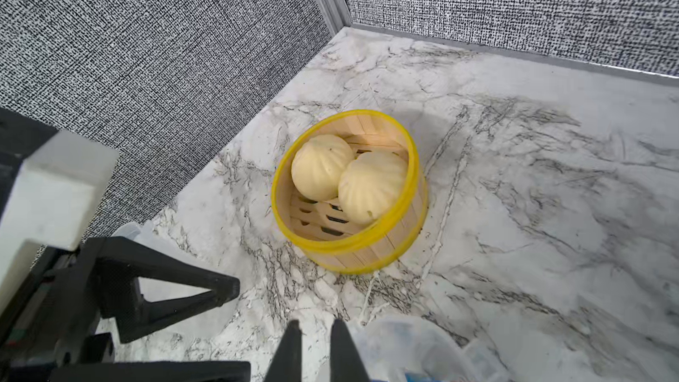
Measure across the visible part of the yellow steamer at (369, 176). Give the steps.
Real size: about 15.2 cm
Endpoints: (298, 248), (410, 136)
Size in pixels = sqrt((410 - 298)^2 + (248 - 136)^2) = 158 px
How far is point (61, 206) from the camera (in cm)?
8.6
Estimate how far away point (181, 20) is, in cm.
50.3
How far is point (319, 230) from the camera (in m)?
0.315
